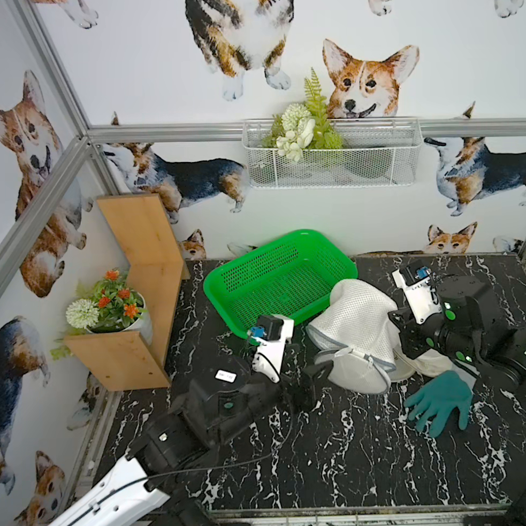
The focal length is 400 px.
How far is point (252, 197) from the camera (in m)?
1.116
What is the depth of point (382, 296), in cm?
70.5
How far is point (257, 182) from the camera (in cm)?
92.0
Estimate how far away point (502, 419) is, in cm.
91.4
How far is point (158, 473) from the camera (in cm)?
46.0
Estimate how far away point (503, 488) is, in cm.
81.9
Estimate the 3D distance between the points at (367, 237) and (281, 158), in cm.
44.7
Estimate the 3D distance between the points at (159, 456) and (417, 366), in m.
0.659
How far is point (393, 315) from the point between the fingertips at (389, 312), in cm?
2.5
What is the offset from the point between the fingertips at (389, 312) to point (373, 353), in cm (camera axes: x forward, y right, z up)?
1.7, -2.7, -7.8
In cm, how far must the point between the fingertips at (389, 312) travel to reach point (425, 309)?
10.8
